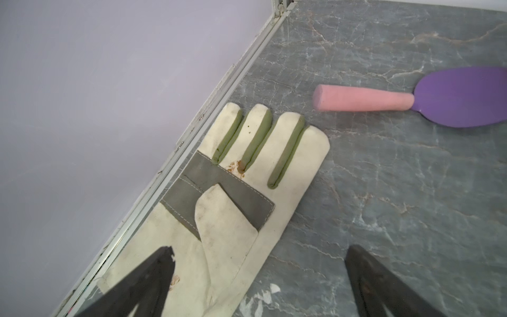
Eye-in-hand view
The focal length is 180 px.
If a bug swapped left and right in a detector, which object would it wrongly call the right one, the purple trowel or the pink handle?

the pink handle

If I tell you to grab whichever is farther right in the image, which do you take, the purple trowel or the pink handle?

the purple trowel

